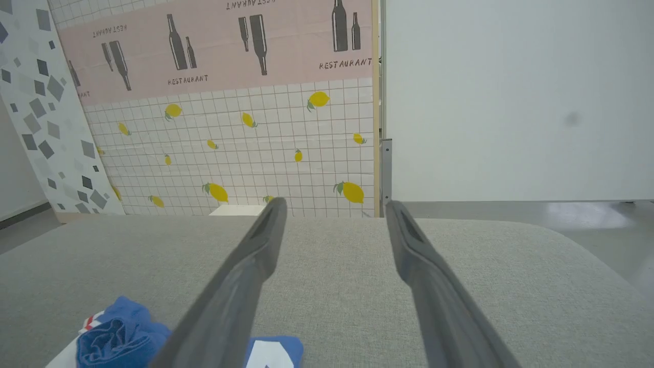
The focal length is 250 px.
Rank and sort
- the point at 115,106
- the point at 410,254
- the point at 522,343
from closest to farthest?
the point at 410,254 → the point at 522,343 → the point at 115,106

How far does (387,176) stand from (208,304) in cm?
106.3

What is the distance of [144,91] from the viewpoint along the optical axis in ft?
3.337

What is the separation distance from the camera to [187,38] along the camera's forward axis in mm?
909

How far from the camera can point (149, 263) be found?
1.244ft

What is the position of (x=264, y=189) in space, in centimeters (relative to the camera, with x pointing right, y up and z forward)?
(-26.6, -2.7, 109.1)

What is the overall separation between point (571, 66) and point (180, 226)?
131.6 centimetres

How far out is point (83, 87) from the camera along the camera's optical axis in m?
1.060

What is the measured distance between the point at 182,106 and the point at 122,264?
0.813m

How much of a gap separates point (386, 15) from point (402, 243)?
1.054 metres

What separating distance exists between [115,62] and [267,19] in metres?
0.678

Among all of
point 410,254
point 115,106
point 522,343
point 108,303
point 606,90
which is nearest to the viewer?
point 410,254

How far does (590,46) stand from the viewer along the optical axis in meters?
0.820

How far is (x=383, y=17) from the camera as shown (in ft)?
2.982

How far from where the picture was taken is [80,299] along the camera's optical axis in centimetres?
31.5

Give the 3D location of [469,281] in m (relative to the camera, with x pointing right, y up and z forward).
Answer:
(0.172, -0.117, 0.301)

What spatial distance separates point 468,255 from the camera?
13.71 inches

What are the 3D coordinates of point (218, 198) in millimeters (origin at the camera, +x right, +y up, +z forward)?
(-496, -66, 1156)

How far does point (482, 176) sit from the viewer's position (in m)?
1.063

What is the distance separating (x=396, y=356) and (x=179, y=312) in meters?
0.241

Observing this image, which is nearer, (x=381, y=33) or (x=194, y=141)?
(x=381, y=33)

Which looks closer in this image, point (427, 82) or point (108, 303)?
point (108, 303)

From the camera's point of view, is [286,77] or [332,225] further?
[286,77]
